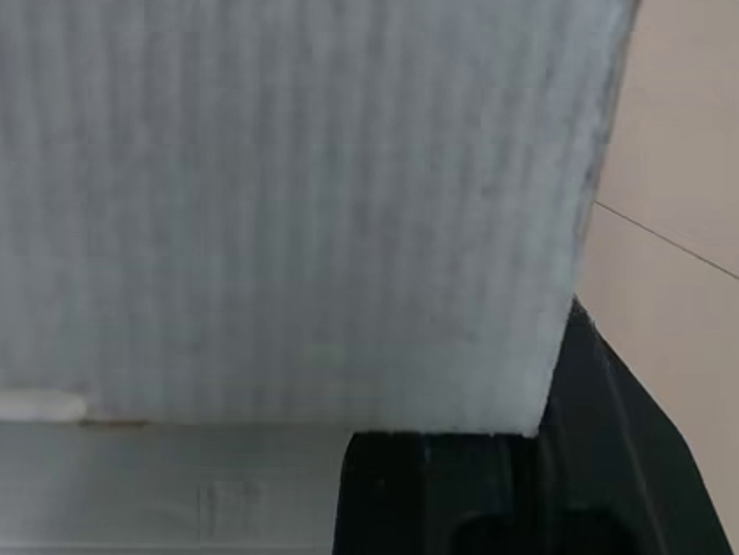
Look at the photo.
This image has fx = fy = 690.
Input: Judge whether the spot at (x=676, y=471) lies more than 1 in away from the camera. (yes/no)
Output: yes
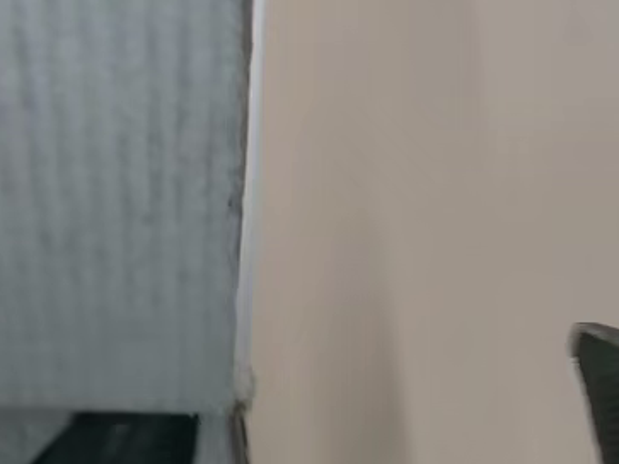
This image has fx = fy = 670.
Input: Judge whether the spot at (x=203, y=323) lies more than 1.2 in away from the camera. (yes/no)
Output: yes
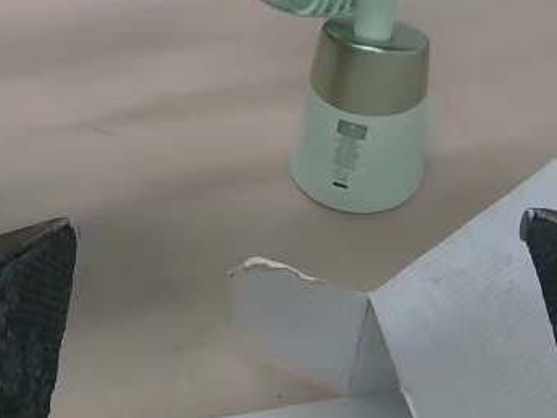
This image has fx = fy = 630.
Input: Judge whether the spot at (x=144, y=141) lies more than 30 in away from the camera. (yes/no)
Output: no
